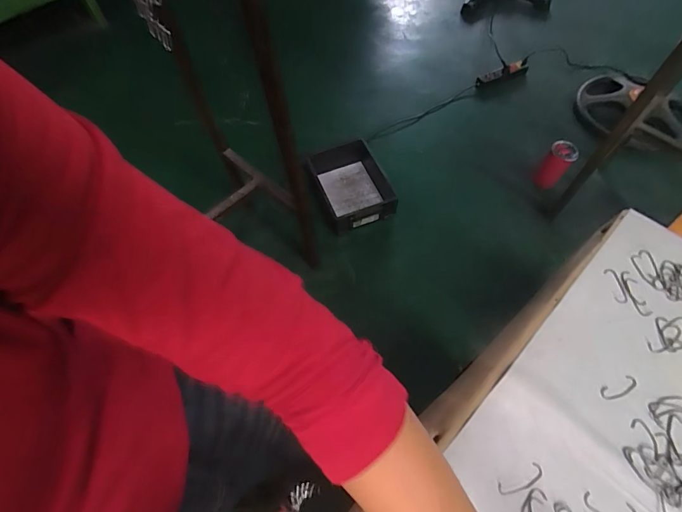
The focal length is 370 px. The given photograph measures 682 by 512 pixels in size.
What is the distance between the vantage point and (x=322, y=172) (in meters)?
1.615

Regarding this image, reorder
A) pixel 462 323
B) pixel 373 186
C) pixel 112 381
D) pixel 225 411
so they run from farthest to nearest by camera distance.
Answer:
pixel 373 186 → pixel 462 323 → pixel 225 411 → pixel 112 381

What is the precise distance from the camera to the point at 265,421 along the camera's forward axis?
41.4 cm

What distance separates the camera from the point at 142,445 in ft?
0.960

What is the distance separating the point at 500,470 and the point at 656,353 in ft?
0.651

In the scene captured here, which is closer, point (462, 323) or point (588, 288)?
point (588, 288)

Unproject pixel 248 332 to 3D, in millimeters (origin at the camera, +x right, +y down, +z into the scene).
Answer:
(-47, 39, 186)

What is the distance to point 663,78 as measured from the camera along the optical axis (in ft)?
3.163

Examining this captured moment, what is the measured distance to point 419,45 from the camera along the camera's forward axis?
2.381 meters

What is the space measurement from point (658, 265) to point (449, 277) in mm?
1021

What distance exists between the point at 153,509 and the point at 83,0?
2502mm

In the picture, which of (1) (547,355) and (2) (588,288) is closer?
(1) (547,355)

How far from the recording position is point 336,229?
55.61 inches

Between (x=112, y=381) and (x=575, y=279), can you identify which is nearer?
(x=112, y=381)

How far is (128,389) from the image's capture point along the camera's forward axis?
0.288 metres

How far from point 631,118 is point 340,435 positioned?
1.324 meters

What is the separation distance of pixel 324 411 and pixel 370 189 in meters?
1.401

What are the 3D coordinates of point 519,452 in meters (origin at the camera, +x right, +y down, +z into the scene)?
(0.154, 0.170, 0.317)

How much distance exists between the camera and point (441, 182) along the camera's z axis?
5.250 ft

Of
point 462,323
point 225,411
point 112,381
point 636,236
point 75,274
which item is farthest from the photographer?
point 462,323

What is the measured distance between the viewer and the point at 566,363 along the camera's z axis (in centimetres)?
35.1

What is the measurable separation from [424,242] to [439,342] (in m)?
0.391

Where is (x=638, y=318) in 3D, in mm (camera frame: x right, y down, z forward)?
(305, 64, 376)
